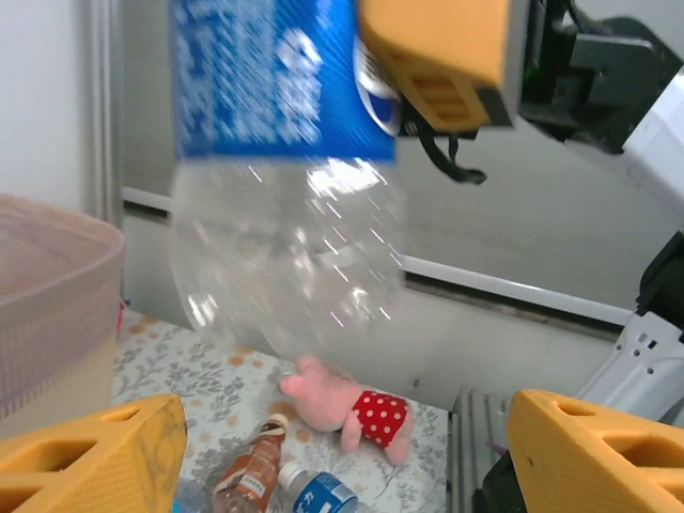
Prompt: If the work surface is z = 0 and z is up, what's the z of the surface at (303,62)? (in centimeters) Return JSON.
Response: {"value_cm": 47.0}

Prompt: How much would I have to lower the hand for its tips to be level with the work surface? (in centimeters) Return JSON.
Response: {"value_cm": 40.1}

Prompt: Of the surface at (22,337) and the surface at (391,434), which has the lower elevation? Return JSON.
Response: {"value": "surface at (391,434)"}

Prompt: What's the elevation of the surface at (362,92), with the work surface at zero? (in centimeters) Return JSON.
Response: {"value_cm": 46.7}

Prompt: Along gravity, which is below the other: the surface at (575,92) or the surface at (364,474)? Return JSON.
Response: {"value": "surface at (364,474)"}

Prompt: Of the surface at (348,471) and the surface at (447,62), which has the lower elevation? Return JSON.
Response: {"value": "surface at (348,471)"}

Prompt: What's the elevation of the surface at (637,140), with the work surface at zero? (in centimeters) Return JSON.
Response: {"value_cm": 47.0}

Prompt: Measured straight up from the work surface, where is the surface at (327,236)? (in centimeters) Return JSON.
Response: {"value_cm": 43.6}

